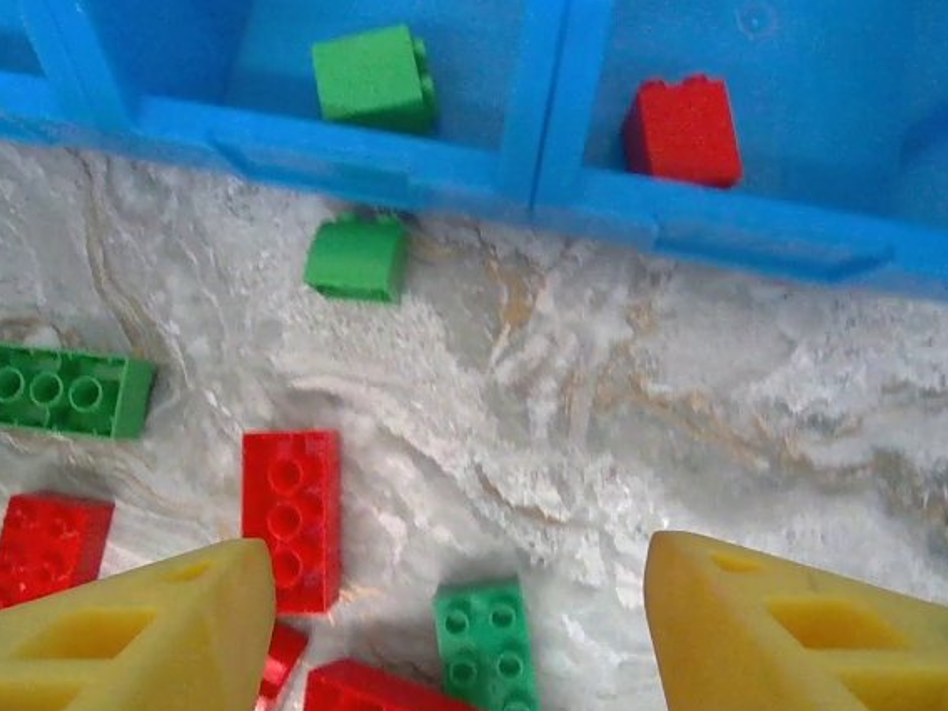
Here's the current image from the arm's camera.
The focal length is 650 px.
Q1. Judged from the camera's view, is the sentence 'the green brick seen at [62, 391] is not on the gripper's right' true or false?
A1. true

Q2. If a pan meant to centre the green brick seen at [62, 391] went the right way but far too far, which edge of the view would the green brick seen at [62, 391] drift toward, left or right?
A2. right

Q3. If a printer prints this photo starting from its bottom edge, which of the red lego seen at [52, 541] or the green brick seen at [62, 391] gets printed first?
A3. the red lego

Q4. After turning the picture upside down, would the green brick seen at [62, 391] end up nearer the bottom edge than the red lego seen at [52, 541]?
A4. yes

